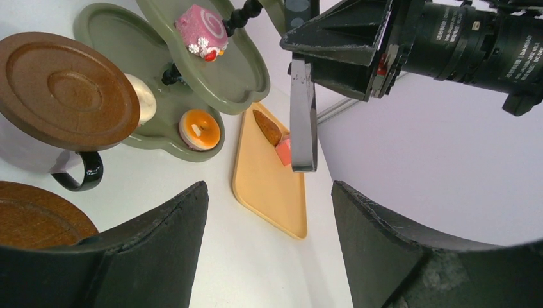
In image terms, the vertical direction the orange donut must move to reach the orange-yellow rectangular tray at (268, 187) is down.
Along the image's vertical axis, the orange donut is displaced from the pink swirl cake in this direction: down.
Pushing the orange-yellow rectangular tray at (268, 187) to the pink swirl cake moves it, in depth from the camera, closer
